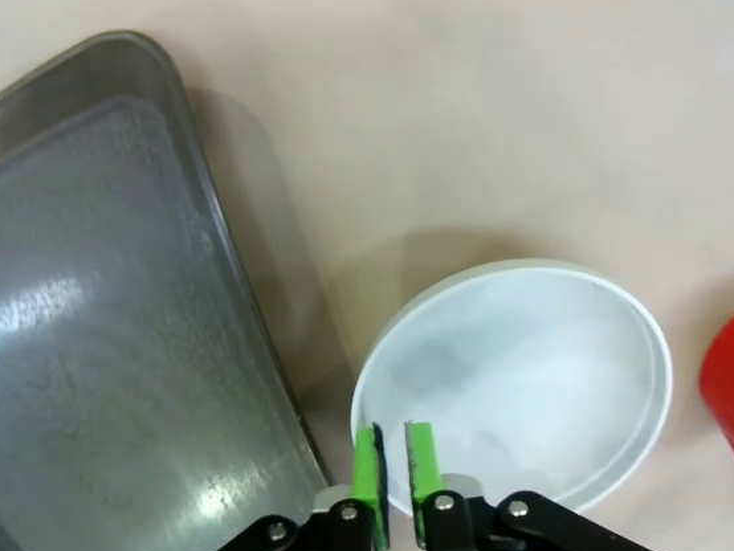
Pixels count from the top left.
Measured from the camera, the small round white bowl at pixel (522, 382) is 17.7 centimetres away.
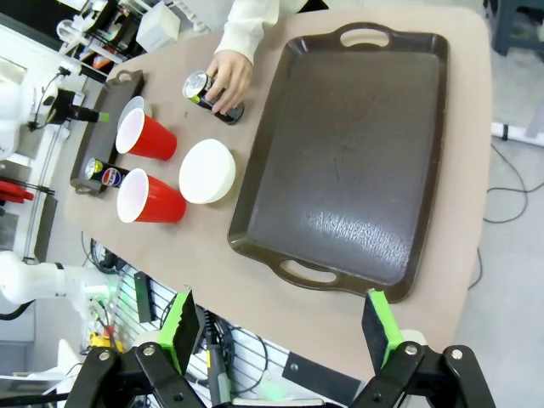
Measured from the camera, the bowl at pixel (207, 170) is 52.0 centimetres away.
